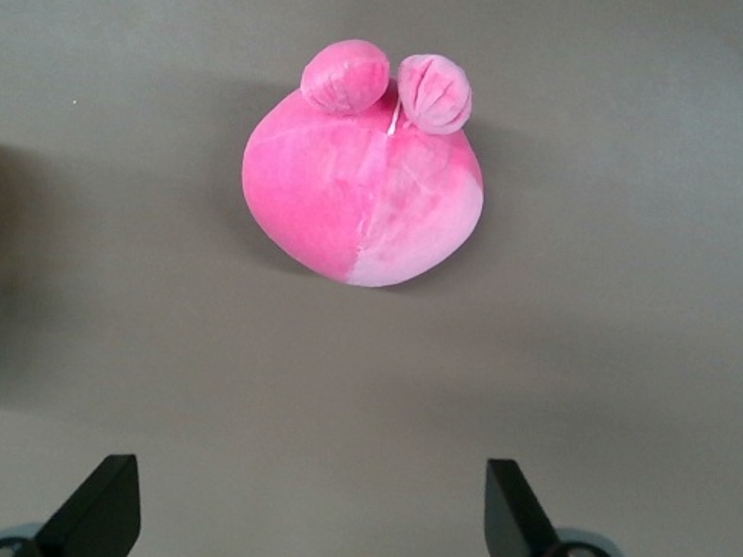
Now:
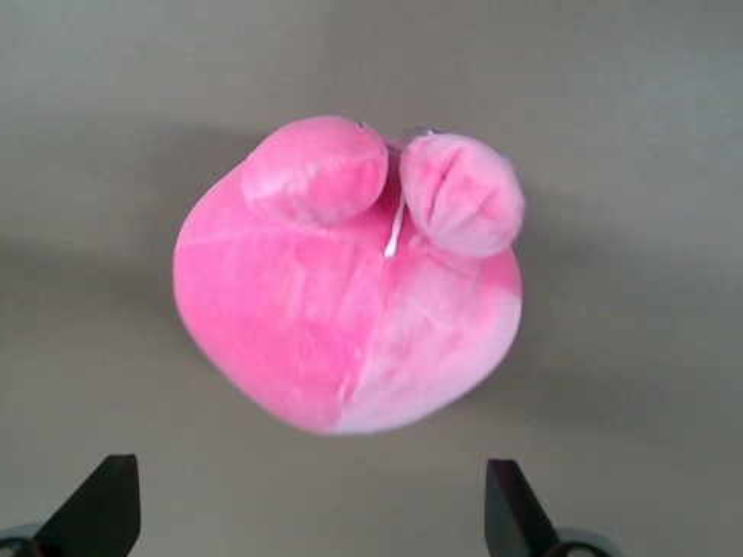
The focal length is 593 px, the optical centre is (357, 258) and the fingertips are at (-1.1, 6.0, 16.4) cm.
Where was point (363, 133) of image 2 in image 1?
[375, 47]
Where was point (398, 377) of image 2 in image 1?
[397, 223]
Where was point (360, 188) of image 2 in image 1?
[373, 79]
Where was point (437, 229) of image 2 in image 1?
[419, 110]
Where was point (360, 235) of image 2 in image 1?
[373, 123]
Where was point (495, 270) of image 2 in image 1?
[460, 157]
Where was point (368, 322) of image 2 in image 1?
[377, 175]
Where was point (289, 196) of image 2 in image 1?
[331, 82]
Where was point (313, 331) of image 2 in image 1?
[342, 187]
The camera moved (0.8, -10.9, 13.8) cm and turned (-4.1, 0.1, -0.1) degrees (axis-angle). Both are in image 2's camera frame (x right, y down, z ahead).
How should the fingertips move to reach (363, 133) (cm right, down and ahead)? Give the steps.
In image 1: (375, 47)
Lens distortion: small
Without the rotation = (375, 47) rotated by (4.1, -0.1, 0.1) degrees = (375, -2)
Parallax in y = -2 - 133 = -135 px
Pixels from centre = -2 - 258 = -260 px
Depth = (focal length × move down - pixels from centre × move ahead) / parallax = (593 × (-10.9) - (-260) × 13.8) / (-135) = (-6463.7 - (-3588)) / (-135) = -2875.7 / (-135) = 21.3 cm
Right of the camera = (x - centre x) × depth / focal length = (363 - 357) × 21.3 / 593 = 0.2 cm
Down from the camera = (y - centre y) × depth / focal length = (133 - 258) × 21.3 / 593 = -4.5 cm
From the fingertips = (right, down, depth) - fingertips = (0.2, -4.5, 21.3) - (-1.1, 6.0, 16.4) = (1.3, -10.5, 4.9) cm
Between the fingers? no
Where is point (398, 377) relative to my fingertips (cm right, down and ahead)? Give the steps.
In image 1: (397, 223)
Lens distortion: small
Without the rotation = (397, 223) rotated by (4.1, -0.1, 0.1) degrees = (396, 180)
Parallax in y = 180 - 377 = -197 px
Pixels from centre = 180 - 258 = -78 px
Depth = (focal length × move down - pixels from centre × move ahead) / parallax = (593 × (-10.9) - (-78) × 13.8) / (-197) = (-6463.7 - (-1076.4)) / (-197) = -5387.3 / (-197) = 27.3 cm
Right of the camera = (x - centre x) × depth / focal length = (398 - 357) × 27.3 / 593 = 1.9 cm
Down from the camera = (y - centre y) × depth / focal length = (377 - 258) × 27.3 / 593 = 5.5 cm
From the fingertips = (right, down, depth) - fingertips = (1.9, 5.5, 27.3) - (-1.1, 6.0, 16.4) = (3.0, -0.5, 10.9) cm
Between the fingers? no
